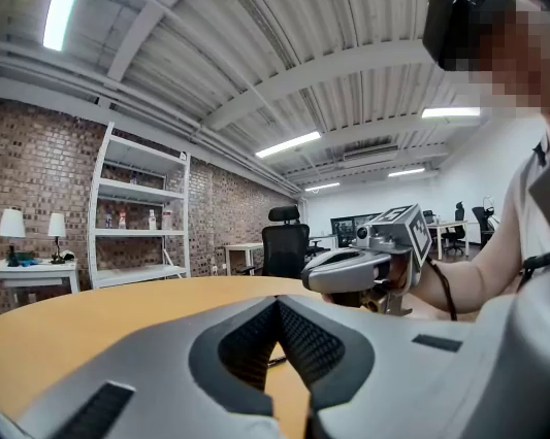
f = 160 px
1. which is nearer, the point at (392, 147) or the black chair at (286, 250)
black chair at (286, 250)
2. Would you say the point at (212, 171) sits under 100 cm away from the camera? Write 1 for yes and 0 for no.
0
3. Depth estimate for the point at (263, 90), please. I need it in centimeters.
169.5
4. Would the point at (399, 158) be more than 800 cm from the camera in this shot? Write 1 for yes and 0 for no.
0
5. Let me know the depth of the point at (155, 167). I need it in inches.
64.6
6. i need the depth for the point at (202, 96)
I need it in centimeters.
178.3
